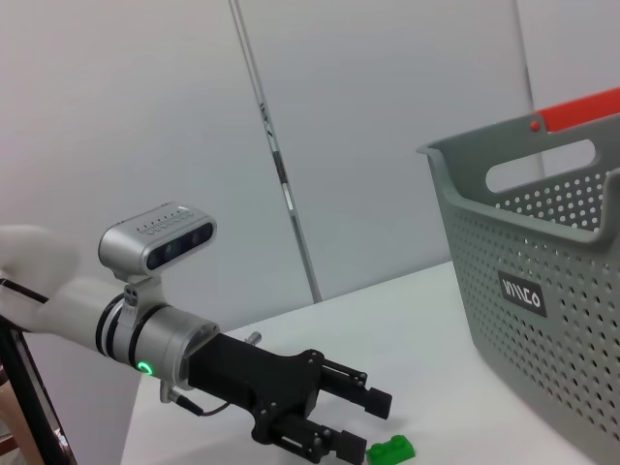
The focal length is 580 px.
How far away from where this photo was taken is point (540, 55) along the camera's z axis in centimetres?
78.6

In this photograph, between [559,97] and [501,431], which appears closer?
[501,431]

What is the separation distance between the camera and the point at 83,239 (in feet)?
2.494

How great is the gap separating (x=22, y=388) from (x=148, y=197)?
2.174 ft

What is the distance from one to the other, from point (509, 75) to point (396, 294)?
1.086 ft

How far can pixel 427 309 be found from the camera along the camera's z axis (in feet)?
2.220

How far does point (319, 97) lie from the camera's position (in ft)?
2.482

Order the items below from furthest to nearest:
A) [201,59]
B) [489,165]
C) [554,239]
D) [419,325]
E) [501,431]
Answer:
1. [201,59]
2. [419,325]
3. [489,165]
4. [501,431]
5. [554,239]

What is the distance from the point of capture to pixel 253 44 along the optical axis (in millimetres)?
729

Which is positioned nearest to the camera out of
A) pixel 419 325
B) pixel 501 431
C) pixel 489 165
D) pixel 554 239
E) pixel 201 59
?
pixel 554 239

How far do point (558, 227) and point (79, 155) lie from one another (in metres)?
0.602

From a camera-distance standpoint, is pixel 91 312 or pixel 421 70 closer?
pixel 91 312

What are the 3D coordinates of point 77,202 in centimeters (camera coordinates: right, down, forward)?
(-30.2, -3.9, 74.8)

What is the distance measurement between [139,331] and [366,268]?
42.7 centimetres

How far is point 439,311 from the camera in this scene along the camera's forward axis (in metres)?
0.662

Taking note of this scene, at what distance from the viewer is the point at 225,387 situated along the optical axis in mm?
424

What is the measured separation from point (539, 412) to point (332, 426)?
16.6 centimetres

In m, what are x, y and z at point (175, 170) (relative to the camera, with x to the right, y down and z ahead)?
(-0.180, -0.081, 0.753)

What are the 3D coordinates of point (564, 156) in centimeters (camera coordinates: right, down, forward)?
(34.6, -10.8, 82.7)

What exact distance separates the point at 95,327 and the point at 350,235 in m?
0.421

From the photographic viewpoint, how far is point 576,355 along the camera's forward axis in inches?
13.52

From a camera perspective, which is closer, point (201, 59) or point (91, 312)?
point (91, 312)

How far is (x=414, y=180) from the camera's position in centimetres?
80.1
